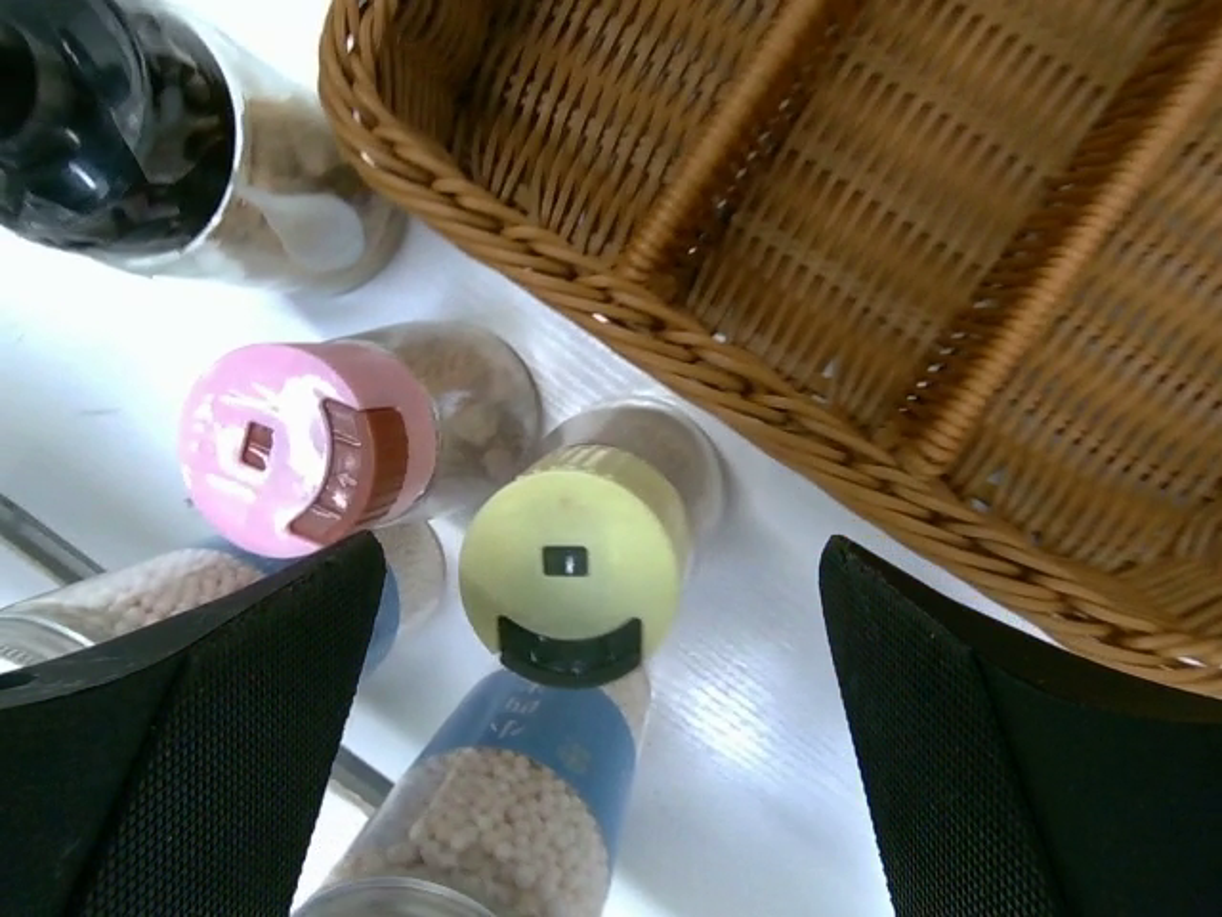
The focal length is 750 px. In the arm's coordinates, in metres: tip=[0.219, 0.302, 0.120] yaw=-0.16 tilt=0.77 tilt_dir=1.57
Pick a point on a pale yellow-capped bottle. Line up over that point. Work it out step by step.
Pale yellow-capped bottle: at (571, 570)
Spot straight below the gripper: (599, 547)
Offset right in the picture ≈ -0.005 m
Offset up in the picture ≈ -0.005 m
Picture right, in the arm's axes = (cos(yaw), sin(yaw)) = (cos(-0.16), sin(-0.16)) = (0.987, -0.159)
Picture up, in the arm's axes = (-sin(yaw), cos(yaw)) = (0.159, 0.987)
Move = offset right × picture right + offset up × picture up = -0.005 × (0.987, -0.159) + (-0.005) × (0.159, 0.987) = (-0.006, -0.004) m
Goal = tip + move = (0.219, 0.302) + (-0.006, -0.004) = (0.213, 0.298) m
Length of the move = √((-0.006)² + (-0.004)²) = 0.007 m
Lined up to begin with (within 0.02 m)? 0.007 < 0.02, so yes
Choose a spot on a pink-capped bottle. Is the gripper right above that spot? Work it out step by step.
Pink-capped bottle: at (304, 449)
Spot straight below the gripper: (599, 547)
Offset right in the picture ≈ -0.063 m
Offset up in the picture ≈ 0.019 m
Picture right, in the arm's axes = (cos(yaw), sin(yaw)) = (cos(-0.16), sin(-0.16)) = (0.987, -0.159)
Picture up, in the arm's axes = (-sin(yaw), cos(yaw)) = (0.159, 0.987)
Move = offset right × picture right + offset up × picture up = -0.063 × (0.987, -0.159) + 0.019 × (0.159, 0.987) = (-0.059, 0.029) m
Goal = tip + move = (0.219, 0.302) + (-0.059, 0.029) = (0.160, 0.331) m
Length of the move = √((-0.059)² + 0.029²) = 0.066 m
Lined up (within 0.02 m)? 0.066 ≥ 0.02, so no
